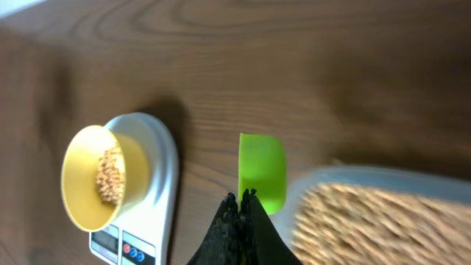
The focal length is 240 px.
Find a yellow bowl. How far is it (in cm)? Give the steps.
Pixel: (92, 213)
Edges: (62, 200), (139, 145)
Size in pixels = √((139 − 62)² + (200 − 145)²) = 95 px
True size ≈ 11.9 cm
Distance = focal length × true size / size in pixels = 240 × 11.9 / 95 = 30.1 cm
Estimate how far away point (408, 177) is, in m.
0.14
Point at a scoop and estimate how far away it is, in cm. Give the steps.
Pixel: (262, 160)
Edges: (238, 173), (285, 174)
Size in pixels = √((285 − 238)² + (174 − 173)²) = 47 px
True size ≈ 2.3 cm
Distance = focal length × true size / size in pixels = 240 × 2.3 / 47 = 11.7 cm
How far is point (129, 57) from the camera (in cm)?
39.2
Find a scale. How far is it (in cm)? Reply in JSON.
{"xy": [131, 243], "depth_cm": 32.1}
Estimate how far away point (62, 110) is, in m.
0.48
